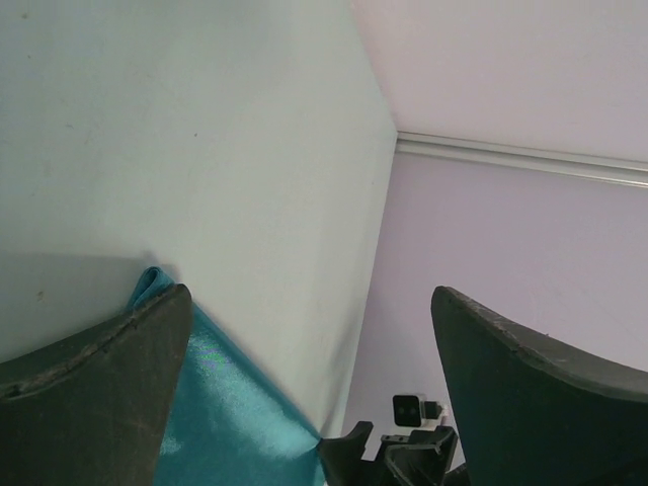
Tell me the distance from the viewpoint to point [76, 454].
Somewhere near 8.1 centimetres.
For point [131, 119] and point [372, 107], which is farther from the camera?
The more distant is point [372, 107].
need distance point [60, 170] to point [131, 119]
approx 2.5 centimetres
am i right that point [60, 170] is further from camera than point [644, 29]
No
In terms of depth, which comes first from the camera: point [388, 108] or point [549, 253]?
Point [388, 108].
